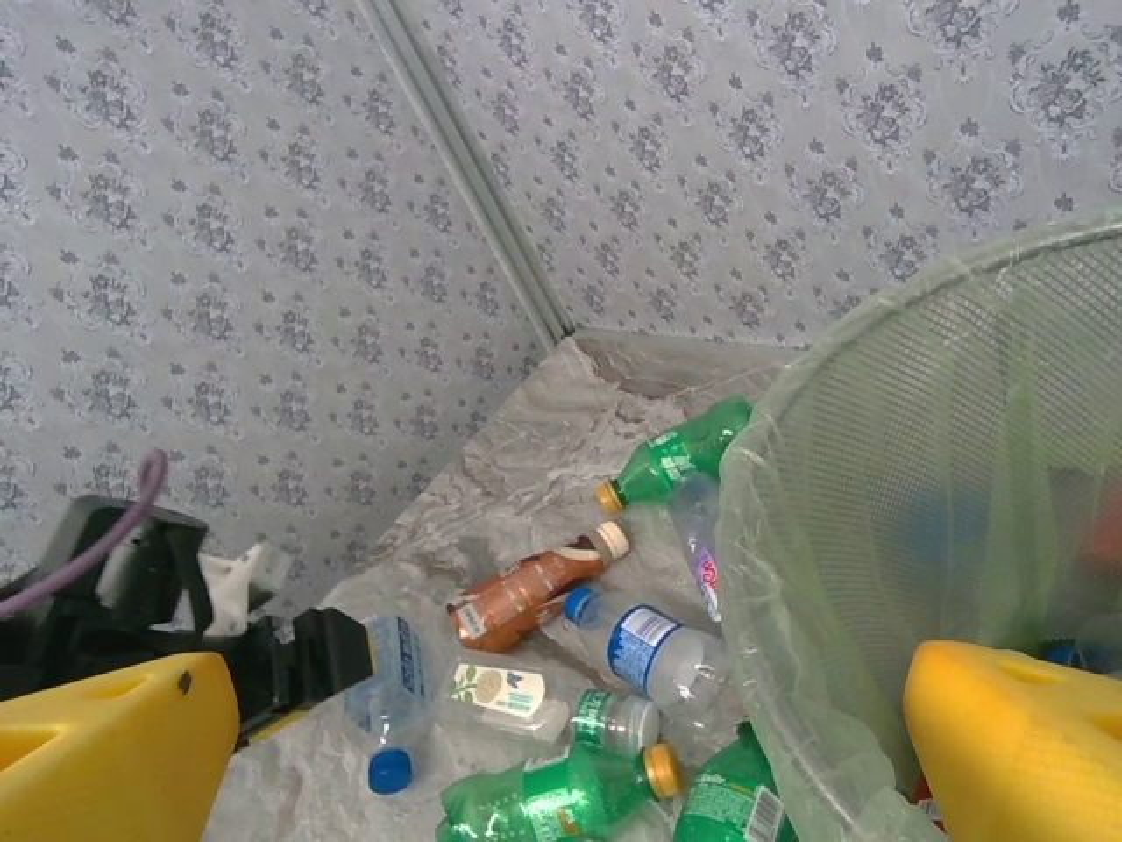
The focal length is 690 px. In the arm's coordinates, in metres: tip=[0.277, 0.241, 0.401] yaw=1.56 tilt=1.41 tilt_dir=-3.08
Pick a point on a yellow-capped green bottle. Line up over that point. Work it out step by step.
Yellow-capped green bottle: pixel (579, 793)
Spot straight below the gripper: below the picture
Gap right in the picture ≈ -0.135 m
Gap up in the picture ≈ 0.151 m
Picture right, in the arm's axes = (cos(yaw), sin(yaw)) = (cos(1.56), sin(1.56)) = (0.011, 1.000)
Picture up, in the arm's axes = (-sin(yaw), cos(yaw)) = (-1.000, 0.011)
Move = gap right × picture right + gap up × picture up = -0.135 × (0.011, 1.000) + 0.151 × (-1.000, 0.011) = (-0.152, -0.133) m
Target = tip + move = (0.277, 0.241) + (-0.152, -0.133) = (0.125, 0.108) m
Distance to move = √((-0.152)² + (-0.133)²) = 0.202 m
Lined up already (within 0.02 m)? 0.202 ≥ 0.02, so no
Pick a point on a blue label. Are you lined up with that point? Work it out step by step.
Blue label: pixel (640, 632)
Spot straight below the gripper: below the picture
Gap right in the picture ≈ -0.083 m
Gap up in the picture ≈ 0.248 m
Picture right, in the arm's axes = (cos(yaw), sin(yaw)) = (cos(1.56), sin(1.56)) = (0.011, 1.000)
Picture up, in the arm's axes = (-sin(yaw), cos(yaw)) = (-1.000, 0.011)
Move = gap right × picture right + gap up × picture up = -0.083 × (0.011, 1.000) + 0.248 × (-1.000, 0.011) = (-0.249, -0.080) m
Target = tip + move = (0.277, 0.241) + (-0.249, -0.080) = (0.028, 0.161) m
Distance to move = √((-0.249)² + (-0.080)²) = 0.262 m
Lined up (within 0.02 m)? 0.262 ≥ 0.02, so no
